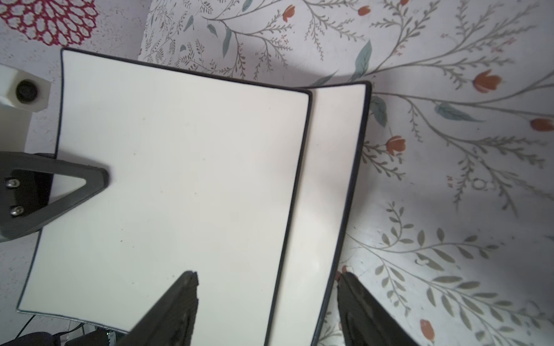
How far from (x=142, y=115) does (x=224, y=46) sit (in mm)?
153

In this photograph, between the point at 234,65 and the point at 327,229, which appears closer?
the point at 327,229

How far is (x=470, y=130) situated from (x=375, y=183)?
0.188 feet

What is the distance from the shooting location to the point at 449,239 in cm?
12.6

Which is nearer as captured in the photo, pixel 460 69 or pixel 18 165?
pixel 460 69

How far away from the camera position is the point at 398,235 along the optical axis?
14.0 cm

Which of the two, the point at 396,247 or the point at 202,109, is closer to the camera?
the point at 396,247

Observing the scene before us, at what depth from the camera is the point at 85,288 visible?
18.1cm

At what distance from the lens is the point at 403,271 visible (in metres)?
0.14

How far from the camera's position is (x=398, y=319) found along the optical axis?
0.14 metres

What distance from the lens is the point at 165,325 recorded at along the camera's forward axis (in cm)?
6.7

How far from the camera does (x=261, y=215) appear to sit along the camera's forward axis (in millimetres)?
173

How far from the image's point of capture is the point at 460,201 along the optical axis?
0.12 metres

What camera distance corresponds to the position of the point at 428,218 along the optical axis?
5.20 inches

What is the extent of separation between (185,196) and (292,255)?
0.10 m

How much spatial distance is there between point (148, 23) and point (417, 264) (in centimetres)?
62.6

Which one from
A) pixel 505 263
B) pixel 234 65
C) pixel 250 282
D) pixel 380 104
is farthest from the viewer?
pixel 234 65

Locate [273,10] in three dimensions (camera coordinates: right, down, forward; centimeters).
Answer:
(-0.4, -16.8, 22.5)

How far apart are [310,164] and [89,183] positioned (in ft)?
0.62

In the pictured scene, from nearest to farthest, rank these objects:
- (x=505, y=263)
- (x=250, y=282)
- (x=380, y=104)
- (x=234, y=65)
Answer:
(x=505, y=263)
(x=380, y=104)
(x=250, y=282)
(x=234, y=65)

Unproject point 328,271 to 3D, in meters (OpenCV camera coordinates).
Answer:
(0.035, 0.063, 0.150)

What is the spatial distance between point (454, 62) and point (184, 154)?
200mm

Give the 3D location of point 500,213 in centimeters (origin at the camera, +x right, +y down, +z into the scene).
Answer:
(11.5, 1.9, 11.5)
